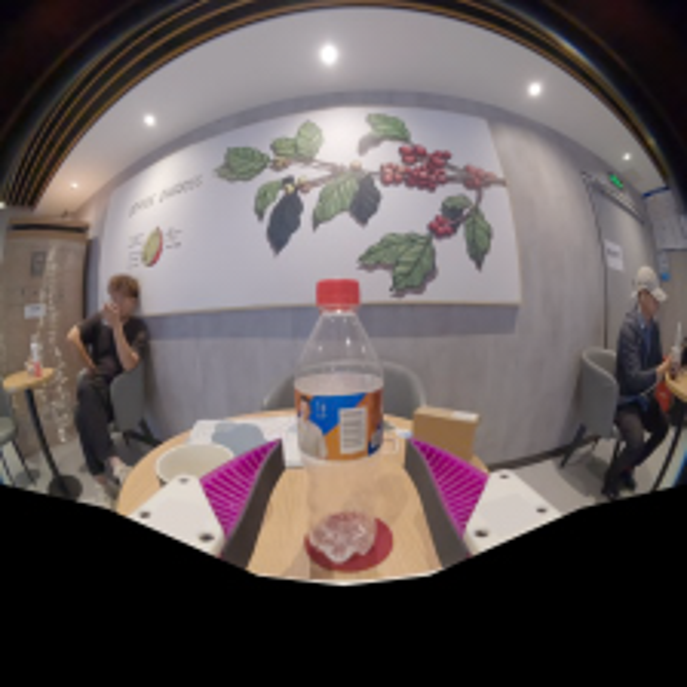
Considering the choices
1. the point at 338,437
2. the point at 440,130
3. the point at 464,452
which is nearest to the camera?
the point at 338,437

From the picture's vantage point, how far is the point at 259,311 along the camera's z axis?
1.415 meters

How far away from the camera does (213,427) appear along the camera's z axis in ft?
1.649

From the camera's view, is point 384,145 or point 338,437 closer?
point 338,437

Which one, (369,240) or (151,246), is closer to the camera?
(369,240)

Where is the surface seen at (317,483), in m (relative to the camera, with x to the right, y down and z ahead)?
(-0.020, 0.105, 0.181)

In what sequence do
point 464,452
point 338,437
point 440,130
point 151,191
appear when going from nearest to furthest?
point 338,437 → point 464,452 → point 440,130 → point 151,191

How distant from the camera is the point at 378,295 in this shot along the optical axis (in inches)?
50.36

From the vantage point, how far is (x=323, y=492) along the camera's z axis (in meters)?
0.179

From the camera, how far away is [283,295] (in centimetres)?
133.0

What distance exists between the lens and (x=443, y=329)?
130.8cm

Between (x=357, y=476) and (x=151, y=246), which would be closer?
(x=357, y=476)

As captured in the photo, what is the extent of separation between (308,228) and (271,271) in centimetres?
29.0

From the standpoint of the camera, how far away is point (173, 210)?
1.336 meters

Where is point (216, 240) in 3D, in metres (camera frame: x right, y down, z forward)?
(-0.726, -0.580, 1.328)

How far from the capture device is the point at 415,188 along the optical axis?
117.8 cm

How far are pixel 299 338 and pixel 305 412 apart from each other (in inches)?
49.64

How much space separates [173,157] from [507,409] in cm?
284.4

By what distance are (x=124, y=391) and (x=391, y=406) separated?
157.0 centimetres

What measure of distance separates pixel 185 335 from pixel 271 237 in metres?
0.825

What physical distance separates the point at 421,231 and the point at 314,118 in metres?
0.967

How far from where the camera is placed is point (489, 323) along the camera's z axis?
128.2cm

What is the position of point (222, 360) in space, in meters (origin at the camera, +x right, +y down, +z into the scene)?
(-0.722, 0.106, 1.483)
